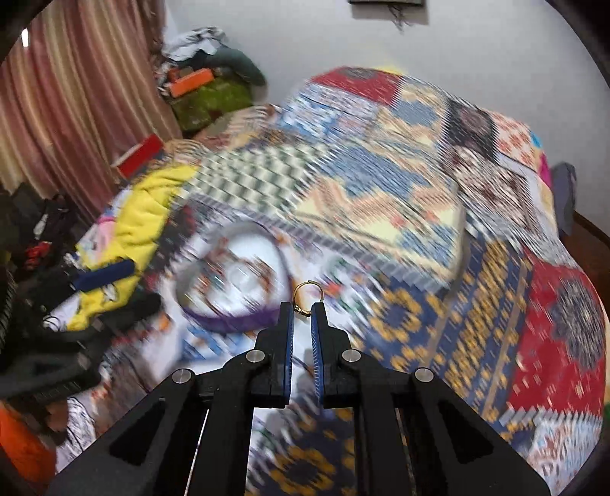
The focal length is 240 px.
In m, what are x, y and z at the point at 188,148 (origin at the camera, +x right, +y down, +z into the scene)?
(-0.434, -0.413, 0.800)

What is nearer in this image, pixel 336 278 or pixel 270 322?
pixel 270 322

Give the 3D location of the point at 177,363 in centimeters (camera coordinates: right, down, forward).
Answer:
(-9.8, 9.1, 15.9)

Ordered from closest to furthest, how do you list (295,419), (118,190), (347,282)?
(295,419) < (347,282) < (118,190)

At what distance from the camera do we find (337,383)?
6.9cm

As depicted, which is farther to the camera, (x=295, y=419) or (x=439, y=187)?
(x=439, y=187)

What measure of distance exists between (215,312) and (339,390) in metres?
0.13

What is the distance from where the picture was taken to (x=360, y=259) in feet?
0.64

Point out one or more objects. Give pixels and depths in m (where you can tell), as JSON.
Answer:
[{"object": "striped curtain", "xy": [68, 107]}, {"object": "small gold ring", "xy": [307, 293]}, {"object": "tin", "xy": [228, 321], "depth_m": 0.168}]

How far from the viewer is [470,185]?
338 mm

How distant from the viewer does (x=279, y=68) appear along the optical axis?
47.52 inches

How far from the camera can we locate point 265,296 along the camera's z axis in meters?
0.17

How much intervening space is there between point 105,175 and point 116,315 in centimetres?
173.8

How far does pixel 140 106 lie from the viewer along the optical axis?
1.17 metres

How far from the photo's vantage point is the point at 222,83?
1.20 m

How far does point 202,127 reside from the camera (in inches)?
53.85

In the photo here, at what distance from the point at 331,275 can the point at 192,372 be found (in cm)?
15.2

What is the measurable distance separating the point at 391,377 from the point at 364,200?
18.2cm
